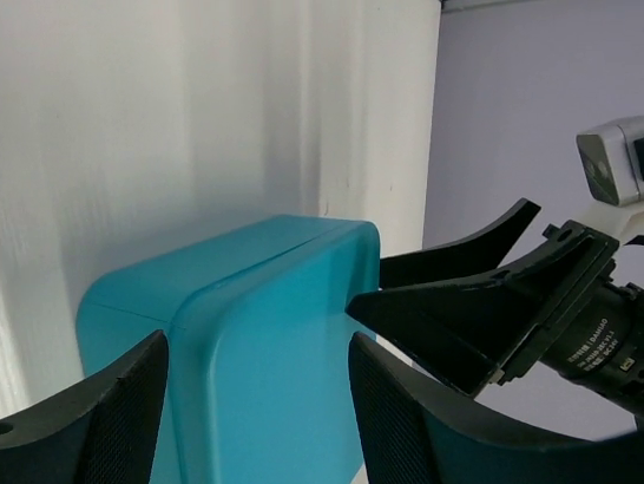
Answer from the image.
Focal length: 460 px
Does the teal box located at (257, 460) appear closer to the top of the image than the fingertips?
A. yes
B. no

B

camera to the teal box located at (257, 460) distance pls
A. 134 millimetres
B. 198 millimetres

B

